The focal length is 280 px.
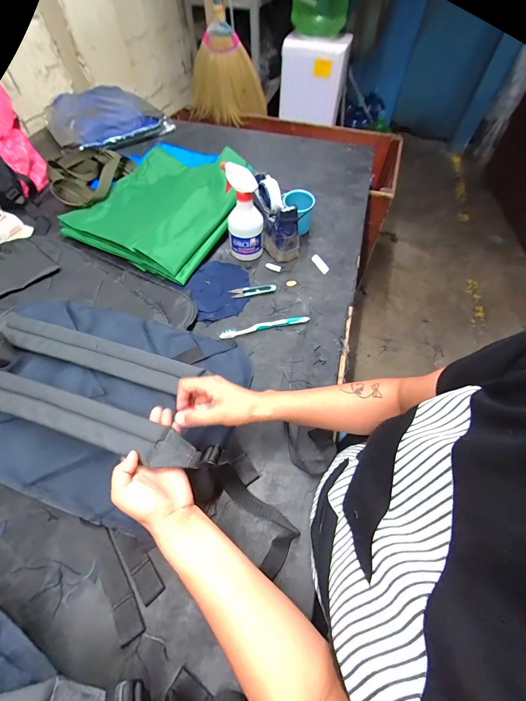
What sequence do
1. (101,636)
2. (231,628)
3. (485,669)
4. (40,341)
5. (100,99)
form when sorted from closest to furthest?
(485,669) < (231,628) < (101,636) < (40,341) < (100,99)

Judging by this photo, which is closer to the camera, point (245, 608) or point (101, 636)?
point (245, 608)

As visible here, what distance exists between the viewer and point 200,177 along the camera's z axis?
2.417ft

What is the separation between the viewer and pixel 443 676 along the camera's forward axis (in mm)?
142

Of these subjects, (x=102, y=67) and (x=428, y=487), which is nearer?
(x=428, y=487)

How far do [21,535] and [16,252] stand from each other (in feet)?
1.764

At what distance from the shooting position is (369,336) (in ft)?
5.071

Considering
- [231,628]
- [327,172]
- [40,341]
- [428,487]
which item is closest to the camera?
[428,487]

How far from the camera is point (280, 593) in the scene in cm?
29.4

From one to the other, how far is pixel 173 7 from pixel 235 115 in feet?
2.120

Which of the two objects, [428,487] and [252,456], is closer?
[428,487]

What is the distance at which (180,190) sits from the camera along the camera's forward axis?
2.389ft

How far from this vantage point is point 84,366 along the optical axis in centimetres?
45.7

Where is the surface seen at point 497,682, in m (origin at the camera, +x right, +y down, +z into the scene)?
(0.109, 0.155, 0.131)

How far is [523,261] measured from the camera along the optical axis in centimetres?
183.9

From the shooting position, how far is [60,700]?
24.2 cm

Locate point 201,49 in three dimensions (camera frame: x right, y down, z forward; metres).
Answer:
(-0.314, -1.537, 1.434)

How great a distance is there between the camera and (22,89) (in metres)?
0.976

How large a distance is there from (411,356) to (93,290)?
4.853 ft

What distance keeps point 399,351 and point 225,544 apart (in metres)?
1.458

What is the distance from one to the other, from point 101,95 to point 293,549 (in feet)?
5.069

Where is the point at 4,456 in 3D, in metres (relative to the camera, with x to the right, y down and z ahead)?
(-0.354, 0.146, 0.385)

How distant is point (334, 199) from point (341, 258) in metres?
0.283
